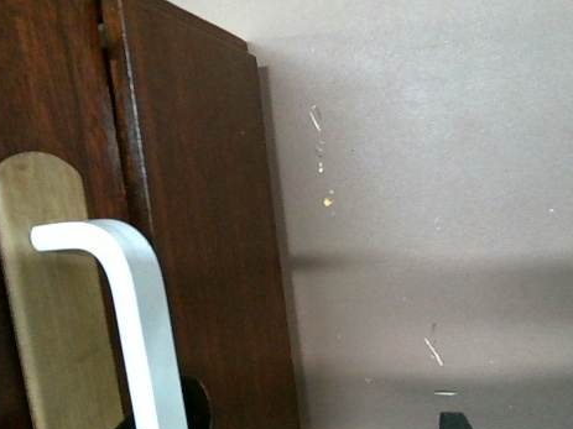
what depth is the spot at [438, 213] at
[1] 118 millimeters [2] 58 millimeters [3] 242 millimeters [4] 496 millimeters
[3] 242 millimeters

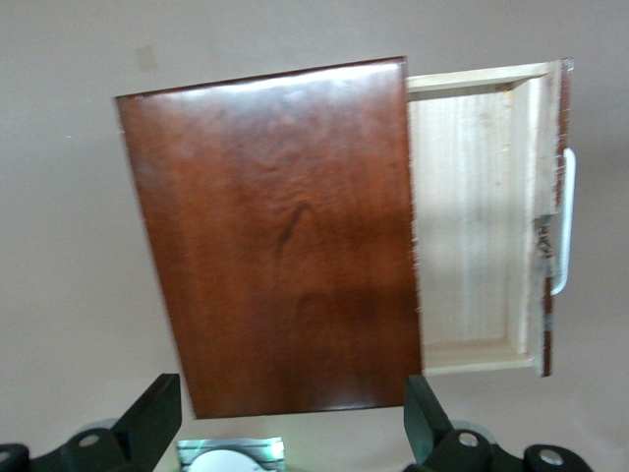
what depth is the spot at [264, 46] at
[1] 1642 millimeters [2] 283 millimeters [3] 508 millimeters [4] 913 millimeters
[3] 508 millimeters

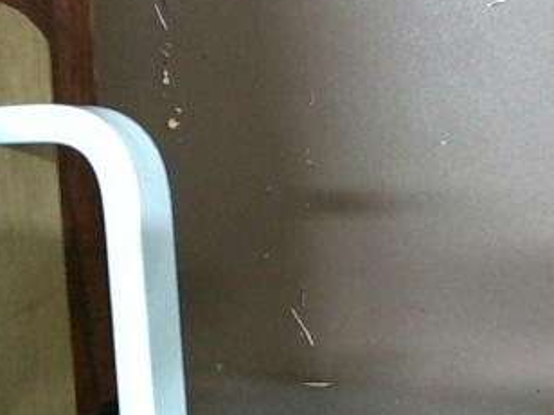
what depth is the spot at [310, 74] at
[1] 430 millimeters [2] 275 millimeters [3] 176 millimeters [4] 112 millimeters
[2] 275 millimeters

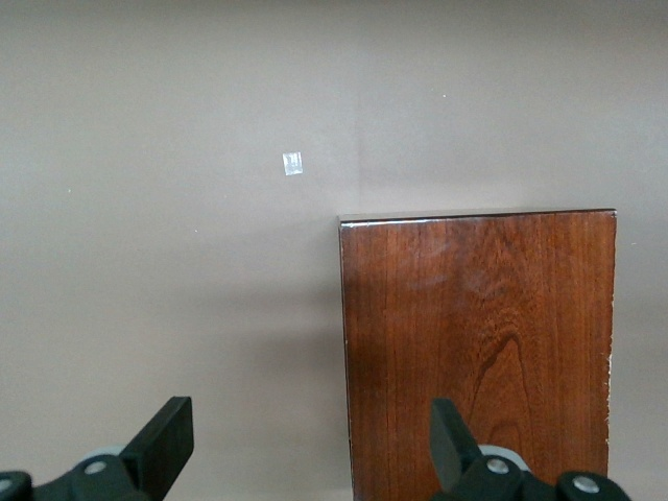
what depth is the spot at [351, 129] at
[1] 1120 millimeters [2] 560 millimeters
[2] 560 millimeters

